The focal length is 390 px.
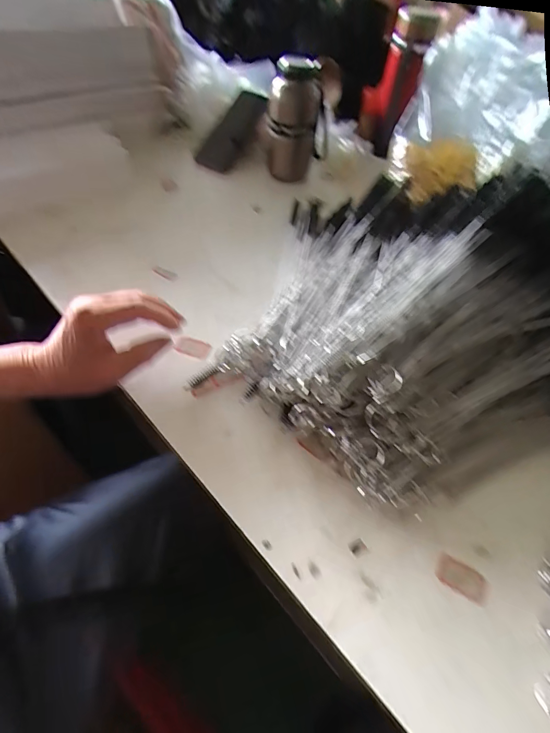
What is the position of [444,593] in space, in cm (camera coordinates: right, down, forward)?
(13.3, 17.7, 30.1)

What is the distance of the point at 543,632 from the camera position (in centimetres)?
28.4

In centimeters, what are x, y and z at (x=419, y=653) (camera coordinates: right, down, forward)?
(10.4, 20.7, 27.8)

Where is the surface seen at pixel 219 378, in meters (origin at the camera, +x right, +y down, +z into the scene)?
(-0.059, 0.013, 0.407)

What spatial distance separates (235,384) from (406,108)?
0.522 meters

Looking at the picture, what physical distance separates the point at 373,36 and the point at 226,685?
1.227 meters

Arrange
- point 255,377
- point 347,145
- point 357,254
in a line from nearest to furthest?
point 255,377, point 357,254, point 347,145

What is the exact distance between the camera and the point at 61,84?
0.599 m

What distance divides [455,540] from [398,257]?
265mm

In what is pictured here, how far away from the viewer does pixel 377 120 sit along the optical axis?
720 mm

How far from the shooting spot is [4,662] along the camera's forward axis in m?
0.315

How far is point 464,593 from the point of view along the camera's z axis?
11.91 inches

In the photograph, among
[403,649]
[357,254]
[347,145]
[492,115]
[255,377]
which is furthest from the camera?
[347,145]

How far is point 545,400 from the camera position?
35.6cm

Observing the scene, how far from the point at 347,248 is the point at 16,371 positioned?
1.168ft

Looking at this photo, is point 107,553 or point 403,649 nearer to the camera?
point 403,649

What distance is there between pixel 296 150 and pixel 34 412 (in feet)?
2.046

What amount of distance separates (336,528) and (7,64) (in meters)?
0.736

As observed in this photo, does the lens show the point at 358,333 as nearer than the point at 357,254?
Yes

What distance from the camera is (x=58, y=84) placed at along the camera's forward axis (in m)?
0.584

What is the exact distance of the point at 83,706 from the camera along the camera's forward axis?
0.325 meters

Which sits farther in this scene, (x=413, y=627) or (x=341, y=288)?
(x=341, y=288)

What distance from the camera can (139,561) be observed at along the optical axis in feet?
1.383
